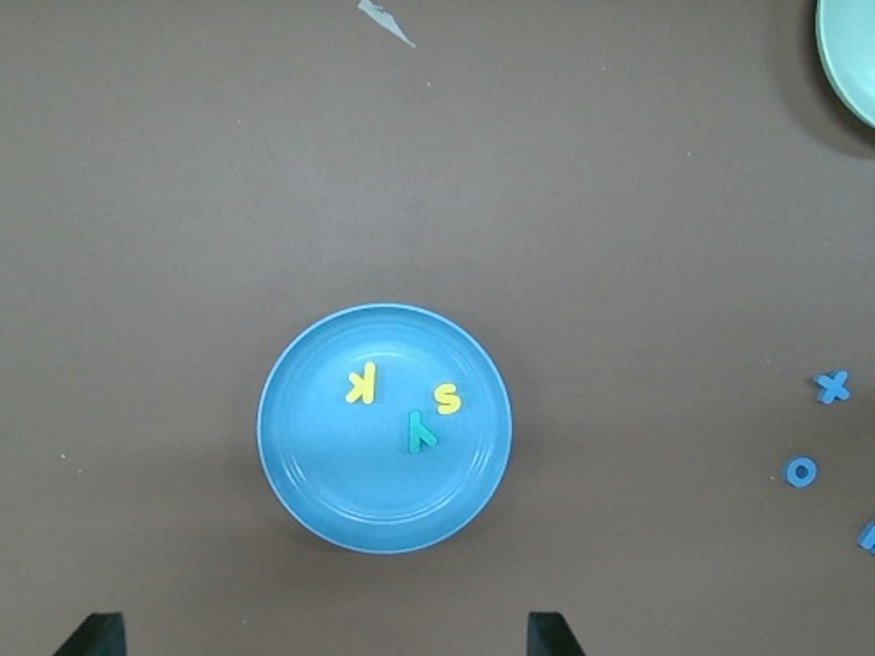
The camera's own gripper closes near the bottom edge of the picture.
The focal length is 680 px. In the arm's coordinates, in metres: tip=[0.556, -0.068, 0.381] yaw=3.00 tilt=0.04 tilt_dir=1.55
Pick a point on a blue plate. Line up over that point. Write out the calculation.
Blue plate: pixel (384, 414)
Going straight down, the gripper lands at: (357, 389)
Offset right in the image ≈ 0.021 m
Offset up in the image ≈ -0.021 m
Image right, in the arm's axes = (cos(yaw), sin(yaw)) = (cos(3.00), sin(3.00)) = (-0.990, 0.141)
Image up, in the arm's axes = (-sin(yaw), cos(yaw)) = (-0.141, -0.990)
Move = offset right × image right + offset up × image up = 0.021 × (-0.990, 0.141) + (-0.021) × (-0.141, -0.990) = (-0.018, 0.024) m
New position = tip + move = (0.556, -0.068) + (-0.018, 0.024) = (0.538, -0.044) m
Length of the move = √((-0.018)² + 0.024²) = 0.030 m
Lined up to begin with (within 0.02 m)? 0.030 ≥ 0.02, so no
